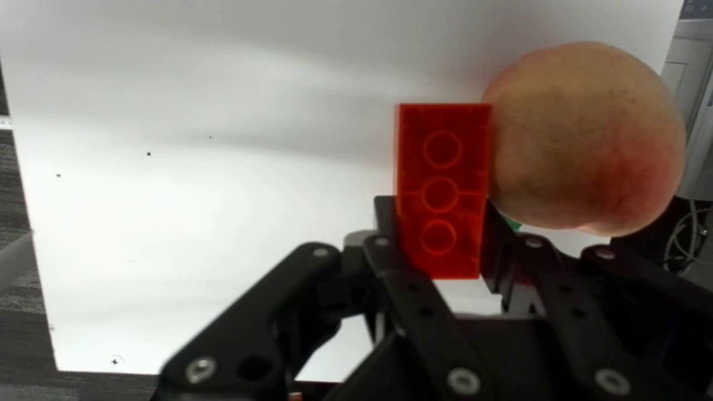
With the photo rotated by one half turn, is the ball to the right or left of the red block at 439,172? Left
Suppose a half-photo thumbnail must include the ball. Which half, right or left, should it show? Right
